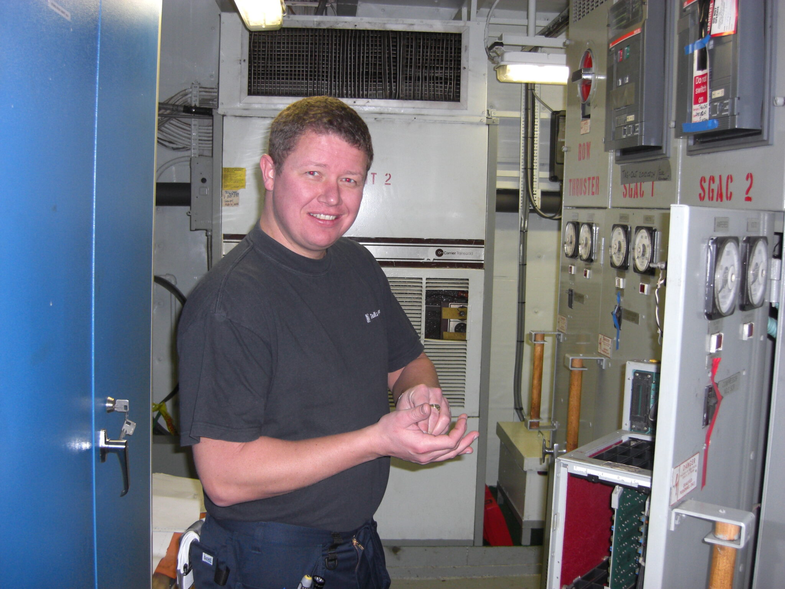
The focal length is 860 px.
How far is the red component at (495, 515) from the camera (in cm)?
410.0
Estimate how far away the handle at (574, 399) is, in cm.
247.3
